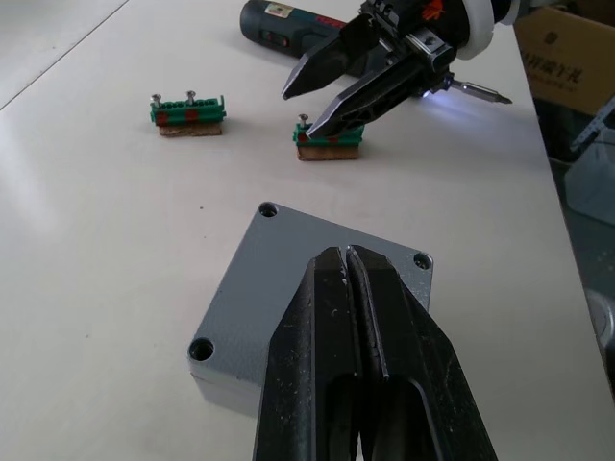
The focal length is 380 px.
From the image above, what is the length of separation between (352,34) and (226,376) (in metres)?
0.226

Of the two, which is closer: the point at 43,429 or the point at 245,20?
the point at 43,429

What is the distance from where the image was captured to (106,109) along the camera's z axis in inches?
10.63

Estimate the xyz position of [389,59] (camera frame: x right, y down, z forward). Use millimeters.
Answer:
(52, -109, 243)

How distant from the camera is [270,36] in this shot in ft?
1.060

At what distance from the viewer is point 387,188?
259mm

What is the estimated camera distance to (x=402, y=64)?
0.720 feet

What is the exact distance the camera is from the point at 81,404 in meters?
0.160

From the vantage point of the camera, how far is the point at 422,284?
0.144 m

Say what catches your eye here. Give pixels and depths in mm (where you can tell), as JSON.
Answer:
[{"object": "lid", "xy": [280, 282], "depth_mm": 145}, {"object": "cardboard carton", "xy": [566, 58]}]

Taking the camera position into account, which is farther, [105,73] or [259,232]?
[105,73]

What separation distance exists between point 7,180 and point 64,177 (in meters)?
0.032

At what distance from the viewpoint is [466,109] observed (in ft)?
1.089

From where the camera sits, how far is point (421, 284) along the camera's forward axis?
5.66 inches

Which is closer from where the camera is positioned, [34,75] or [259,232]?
[259,232]

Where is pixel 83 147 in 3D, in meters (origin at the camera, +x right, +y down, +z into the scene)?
(-0.148, -0.054, 0.247)

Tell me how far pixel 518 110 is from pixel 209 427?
35.2cm

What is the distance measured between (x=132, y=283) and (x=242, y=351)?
0.098 m
